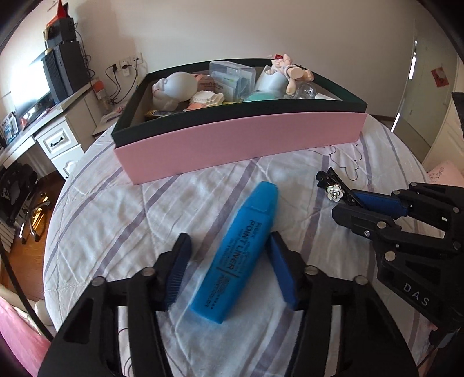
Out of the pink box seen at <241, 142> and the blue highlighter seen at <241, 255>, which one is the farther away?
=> Probably the pink box.
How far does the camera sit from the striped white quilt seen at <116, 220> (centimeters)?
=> 13 cm.
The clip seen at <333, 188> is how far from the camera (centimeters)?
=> The clip seen at <333, 188> sits about 13 cm away.
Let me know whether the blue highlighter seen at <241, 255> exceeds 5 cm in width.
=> No.
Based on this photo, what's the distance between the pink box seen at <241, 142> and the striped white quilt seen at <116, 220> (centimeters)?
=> Close to 13 cm.
